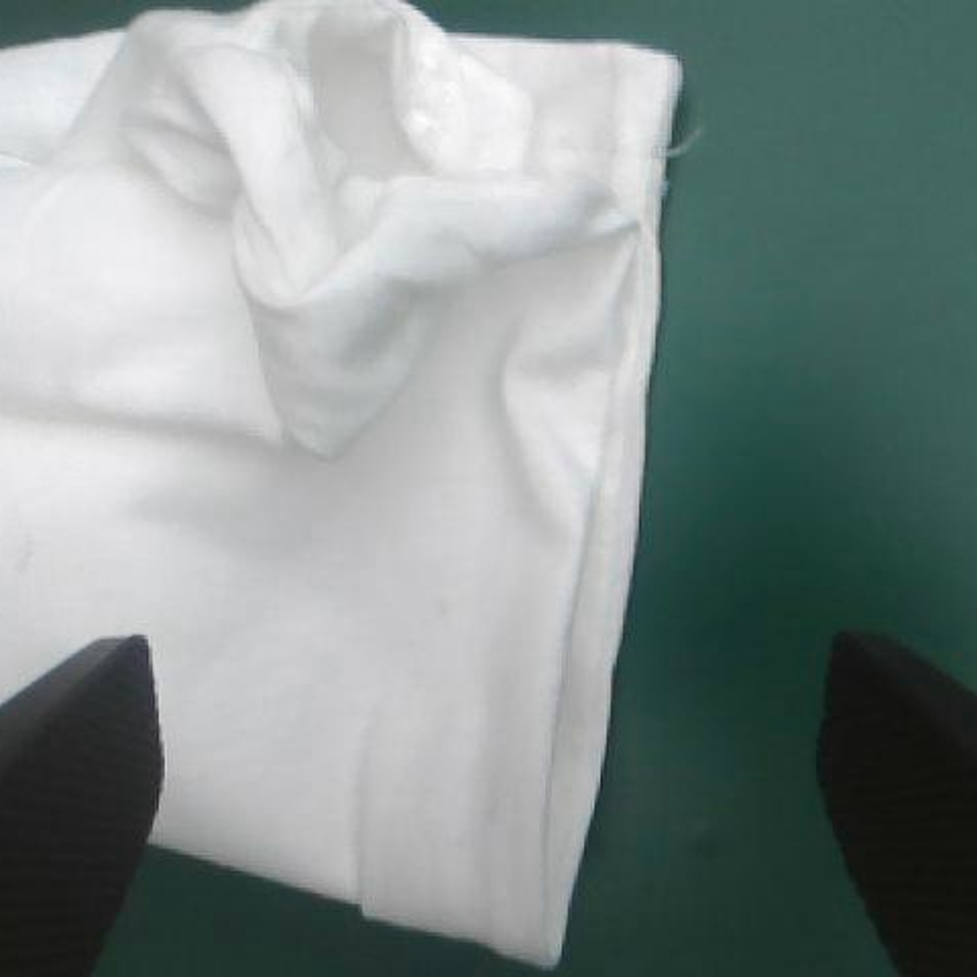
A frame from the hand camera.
Query: Is the T-shirt at (x=131, y=450) leftwards compared to the claw? Answer in JSON.
Result: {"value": true}
Query: Forward distance along the tool axis, fingertips to the T-shirt at (x=131, y=450) (m)? Answer in JSON.
Result: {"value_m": 0.090}
